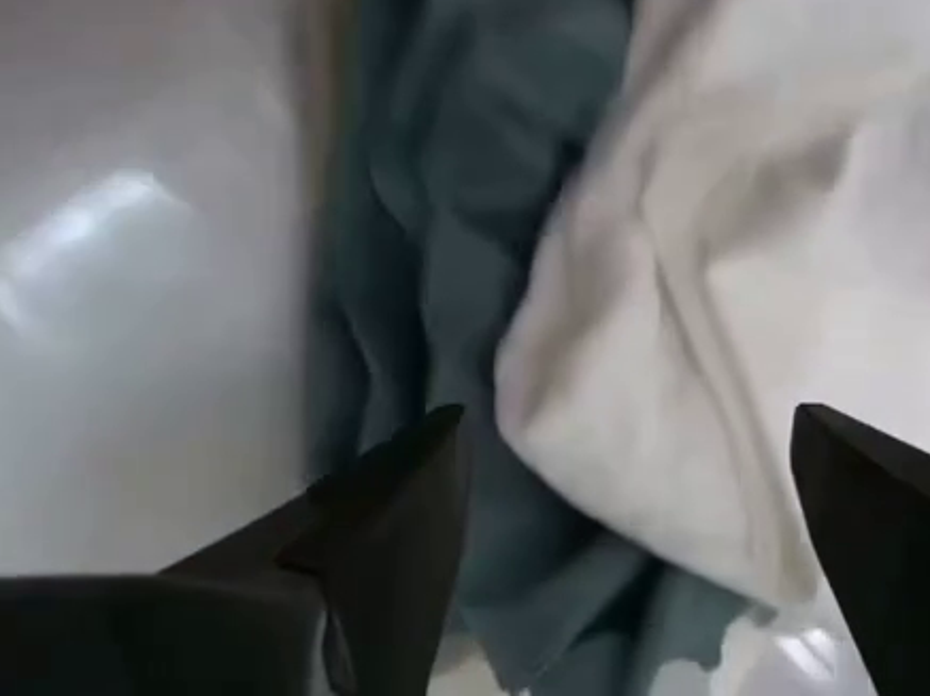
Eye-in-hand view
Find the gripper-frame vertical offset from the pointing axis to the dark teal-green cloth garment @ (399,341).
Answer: down by 3.1cm
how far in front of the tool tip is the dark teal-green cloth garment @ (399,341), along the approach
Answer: 12.1cm
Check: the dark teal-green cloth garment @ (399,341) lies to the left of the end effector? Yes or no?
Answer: yes
